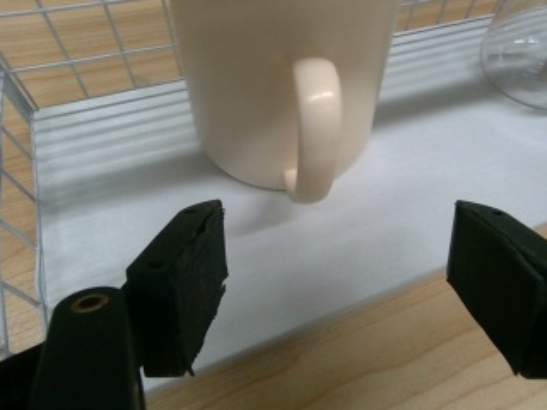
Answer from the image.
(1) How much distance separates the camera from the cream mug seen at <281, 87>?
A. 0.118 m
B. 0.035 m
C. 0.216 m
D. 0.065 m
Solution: A. 0.118 m
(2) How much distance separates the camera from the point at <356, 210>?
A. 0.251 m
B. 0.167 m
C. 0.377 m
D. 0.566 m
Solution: B. 0.167 m
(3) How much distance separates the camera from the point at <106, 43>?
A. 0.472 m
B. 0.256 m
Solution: B. 0.256 m
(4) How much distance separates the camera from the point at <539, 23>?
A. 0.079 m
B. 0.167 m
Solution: B. 0.167 m
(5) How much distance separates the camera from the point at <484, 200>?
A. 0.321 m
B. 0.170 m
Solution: B. 0.170 m
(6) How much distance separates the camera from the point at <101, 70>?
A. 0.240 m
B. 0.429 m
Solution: A. 0.240 m
